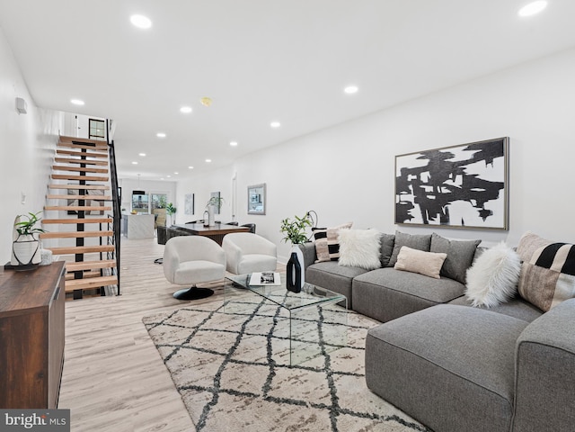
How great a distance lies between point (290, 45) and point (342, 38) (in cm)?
45

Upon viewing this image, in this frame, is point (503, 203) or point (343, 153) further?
point (343, 153)

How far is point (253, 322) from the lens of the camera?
294 centimetres

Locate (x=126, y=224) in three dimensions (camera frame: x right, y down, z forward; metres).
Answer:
(-6.36, 0.34, 11.66)

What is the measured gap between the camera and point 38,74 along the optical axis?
3.24 meters

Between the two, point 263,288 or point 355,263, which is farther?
point 355,263

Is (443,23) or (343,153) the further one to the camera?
(343,153)

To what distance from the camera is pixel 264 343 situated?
98.0 inches

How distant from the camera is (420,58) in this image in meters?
2.79

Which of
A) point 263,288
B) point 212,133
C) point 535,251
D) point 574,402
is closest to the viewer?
point 574,402

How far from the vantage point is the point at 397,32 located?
7.88ft

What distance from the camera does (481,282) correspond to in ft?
7.47

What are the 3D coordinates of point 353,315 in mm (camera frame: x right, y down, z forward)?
(694, 1043, 3105)

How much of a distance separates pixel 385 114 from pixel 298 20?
7.45 feet

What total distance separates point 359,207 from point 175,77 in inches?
117

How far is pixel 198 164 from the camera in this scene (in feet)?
31.1

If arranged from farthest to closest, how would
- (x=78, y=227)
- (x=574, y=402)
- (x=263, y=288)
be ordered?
(x=78, y=227) → (x=263, y=288) → (x=574, y=402)

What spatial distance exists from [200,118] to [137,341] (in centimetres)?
343

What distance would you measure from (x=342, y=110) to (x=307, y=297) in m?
2.86

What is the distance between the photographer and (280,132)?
5512mm

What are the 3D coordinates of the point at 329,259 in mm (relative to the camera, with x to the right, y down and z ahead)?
(540, 564, 3824)

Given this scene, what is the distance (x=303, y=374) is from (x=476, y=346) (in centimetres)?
109

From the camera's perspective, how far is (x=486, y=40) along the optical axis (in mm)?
2490
